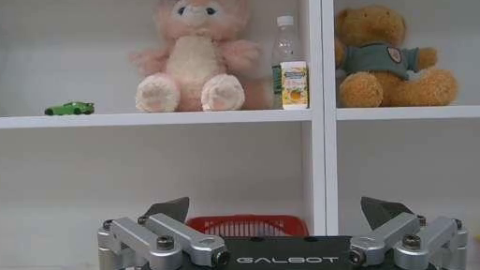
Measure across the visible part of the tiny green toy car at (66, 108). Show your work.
Physical size ≈ 8.1 cm
Edges: (46, 109), (93, 107)
Size in pixels = √((93 − 46)² + (109 − 107)²) = 47 px
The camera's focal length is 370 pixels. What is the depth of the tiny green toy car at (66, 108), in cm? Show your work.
Depth = focal length × physical size ÷ size in pixels = 370 × 8.1 ÷ 47 = 63.8 cm
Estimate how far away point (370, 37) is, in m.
0.714
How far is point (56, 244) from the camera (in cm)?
84.1
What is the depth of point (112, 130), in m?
0.830
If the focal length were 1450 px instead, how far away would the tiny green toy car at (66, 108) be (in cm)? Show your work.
Depth = focal length × physical size ÷ size in pixels = 1450 × 8.1 ÷ 47 = 249.9 cm
